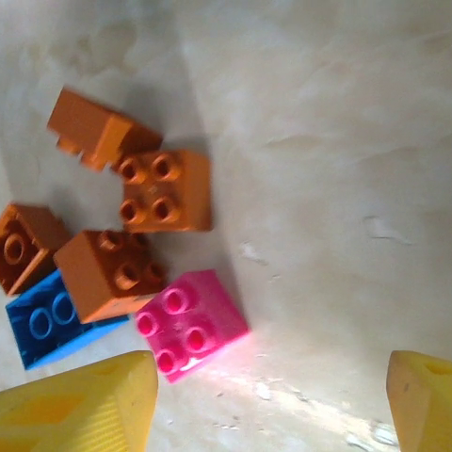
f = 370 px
### Would moving the orange brick @ (93,131) left or right bring it to the horizontal centre of the image?
Right

### relative to the orange-brown brick @ (110,273), is the pink lego @ (191,319) left or right in the picture?
Right

### If the gripper has to avoid the orange brick @ (93,131), which way should it move vertically in the image, up or down?
Down

### To reach the pink lego @ (191,319), does the blue brick @ (49,331) need to go left or right, judging by the image?
Right

